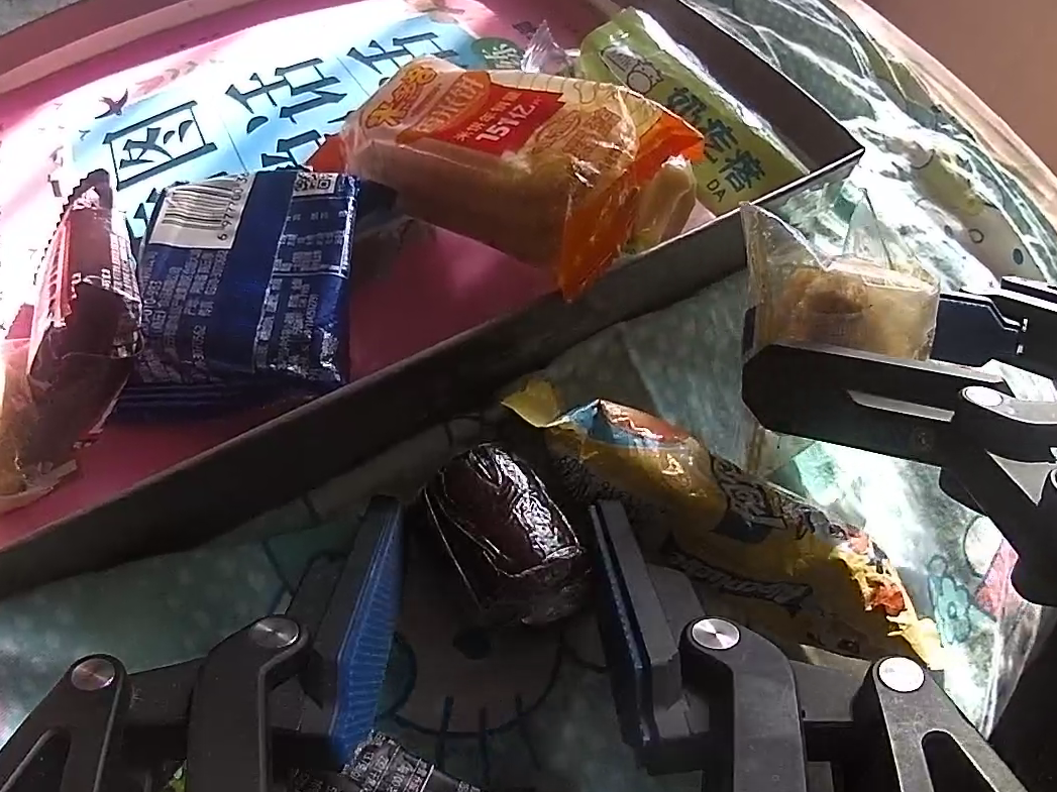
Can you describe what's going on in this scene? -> Several wrapped snacks sit in a shallow pink-lined tray with dark sides, while others lie on the pale green patterned covering beside it. A black gripper with blue-lined jaws is positioned around a dark, shiny wrapped item. A second gripper on the right is by a clear packet with something light brown inside.
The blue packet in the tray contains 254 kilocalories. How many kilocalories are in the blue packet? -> 254 kilocalories
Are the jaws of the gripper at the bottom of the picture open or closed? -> Open
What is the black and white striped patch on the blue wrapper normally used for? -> Scanning the product at checkout
